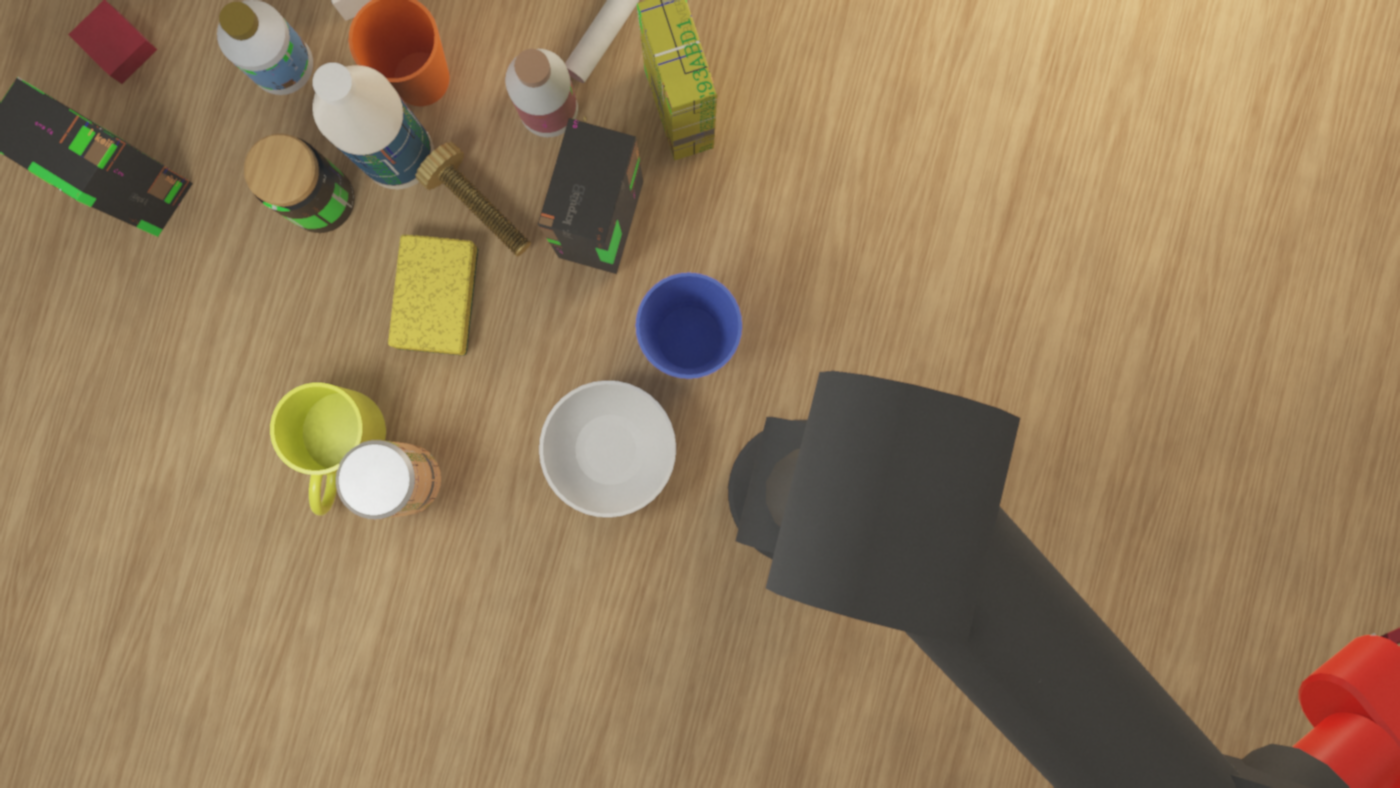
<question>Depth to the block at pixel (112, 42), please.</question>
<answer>4.0 ft.</answer>
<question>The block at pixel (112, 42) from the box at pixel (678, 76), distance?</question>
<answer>1.8 ft.</answer>
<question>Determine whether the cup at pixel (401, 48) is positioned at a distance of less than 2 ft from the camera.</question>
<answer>Nope.</answer>
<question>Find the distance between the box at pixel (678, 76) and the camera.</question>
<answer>3.5 ft.</answer>
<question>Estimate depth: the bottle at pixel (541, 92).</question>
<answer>3.7 ft.</answer>
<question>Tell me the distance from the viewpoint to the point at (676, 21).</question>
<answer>3.5 ft.</answer>
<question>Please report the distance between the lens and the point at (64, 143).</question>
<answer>3.5 ft.</answer>
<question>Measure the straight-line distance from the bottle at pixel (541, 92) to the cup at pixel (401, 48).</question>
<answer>0.6 ft.</answer>
